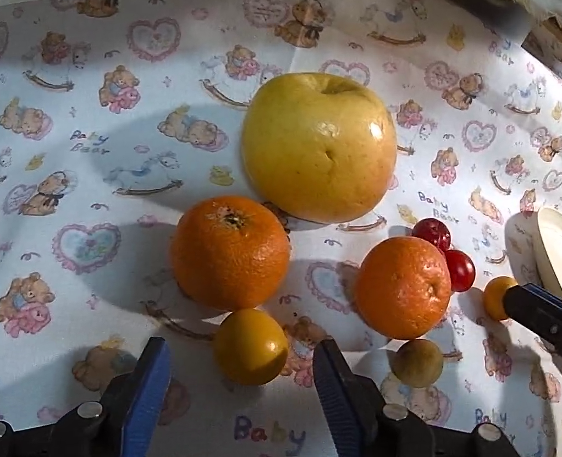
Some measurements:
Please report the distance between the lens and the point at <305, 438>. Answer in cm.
11.8 centimetres, roughly.
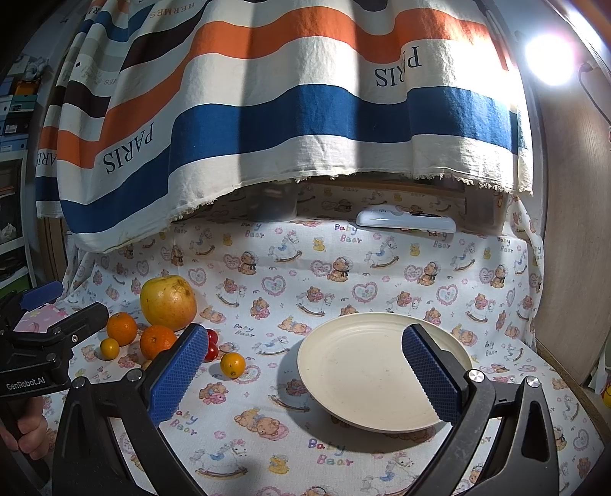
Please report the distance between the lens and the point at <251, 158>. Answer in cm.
27.3 centimetres, roughly.
